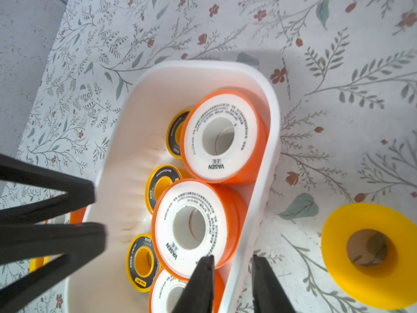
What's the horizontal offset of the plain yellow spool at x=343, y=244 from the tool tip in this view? Right 7 centimeters
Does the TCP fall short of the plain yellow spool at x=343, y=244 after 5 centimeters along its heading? No
